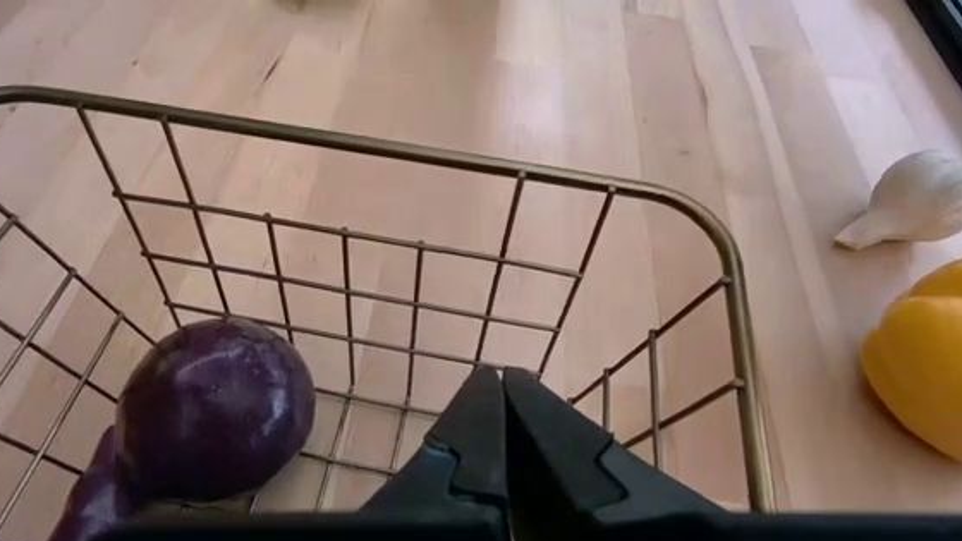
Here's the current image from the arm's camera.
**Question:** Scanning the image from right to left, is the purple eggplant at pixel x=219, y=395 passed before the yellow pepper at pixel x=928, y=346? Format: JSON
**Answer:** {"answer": "no"}

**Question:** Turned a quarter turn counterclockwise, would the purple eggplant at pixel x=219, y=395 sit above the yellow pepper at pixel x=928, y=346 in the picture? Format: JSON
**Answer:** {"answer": "no"}

